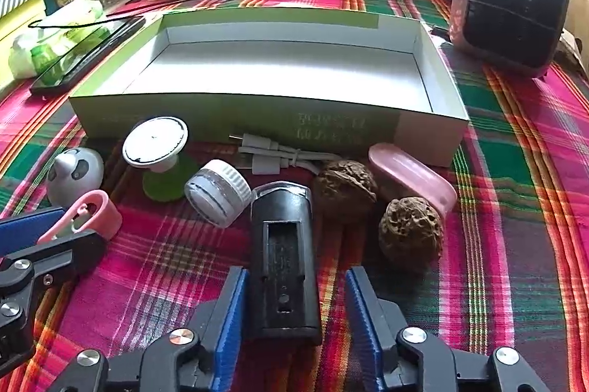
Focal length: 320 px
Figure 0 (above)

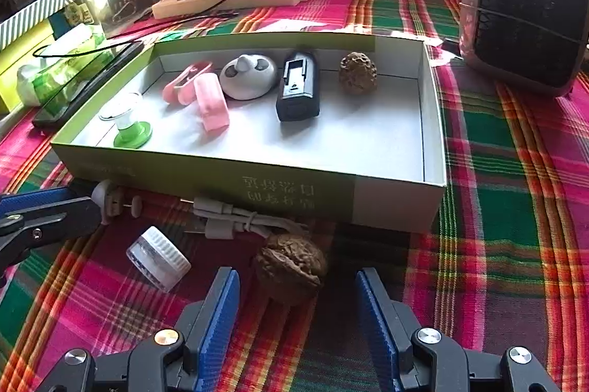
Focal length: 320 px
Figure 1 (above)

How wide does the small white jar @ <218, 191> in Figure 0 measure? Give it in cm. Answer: Approximately 2.6 centimeters.
